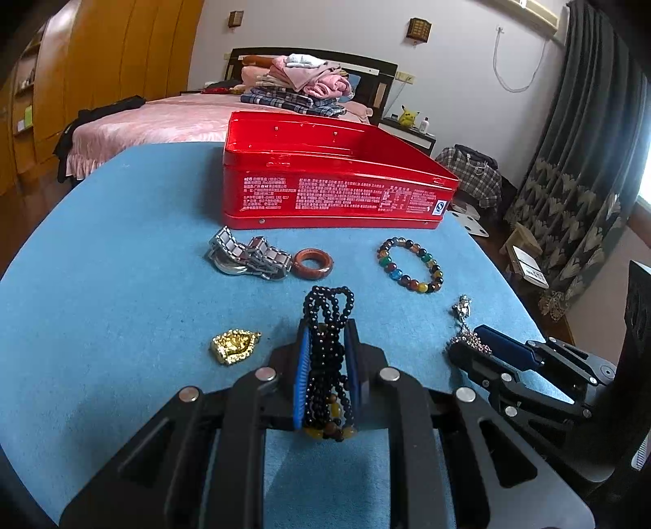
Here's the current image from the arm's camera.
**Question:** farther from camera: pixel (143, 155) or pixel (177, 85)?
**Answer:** pixel (177, 85)

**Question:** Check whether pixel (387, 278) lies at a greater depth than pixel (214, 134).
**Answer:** no

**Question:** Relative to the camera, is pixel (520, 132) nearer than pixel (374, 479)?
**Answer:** no

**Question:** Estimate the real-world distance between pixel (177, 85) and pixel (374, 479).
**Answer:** 398.0 cm

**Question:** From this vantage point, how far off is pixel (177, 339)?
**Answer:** 11.7 cm

